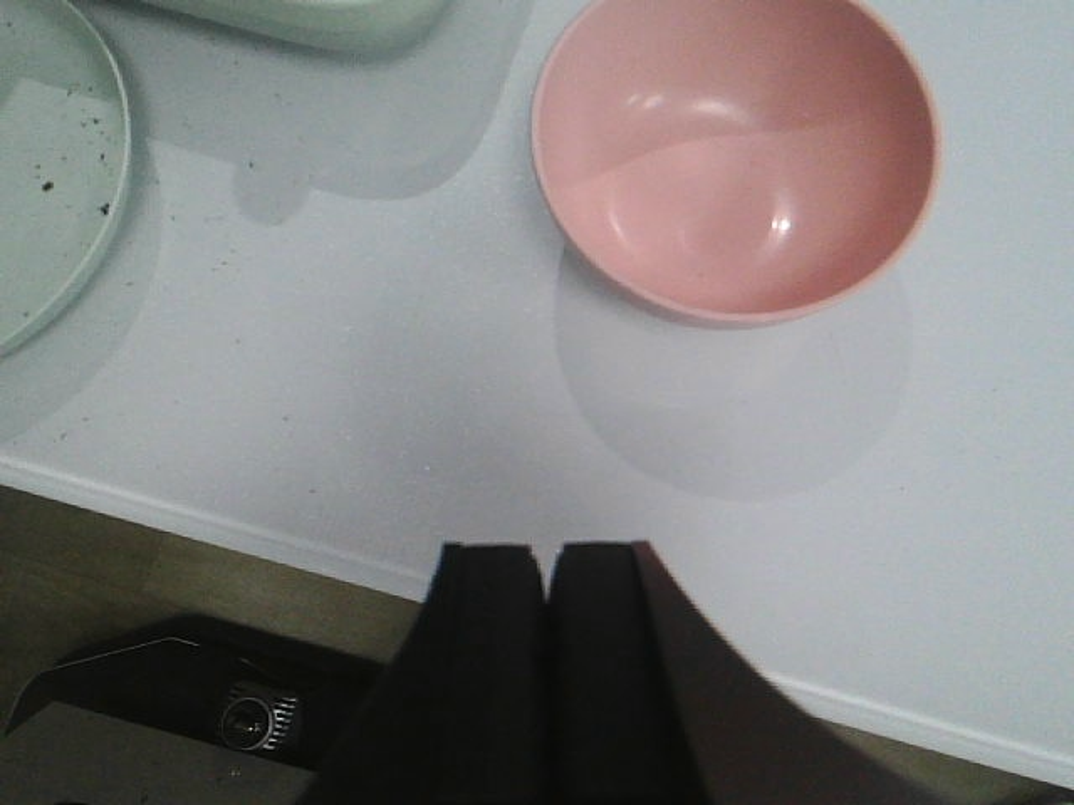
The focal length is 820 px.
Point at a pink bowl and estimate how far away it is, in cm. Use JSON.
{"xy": [735, 150], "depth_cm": 32.6}
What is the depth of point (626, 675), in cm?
8.3
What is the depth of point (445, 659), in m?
0.08
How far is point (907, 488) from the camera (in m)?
0.30
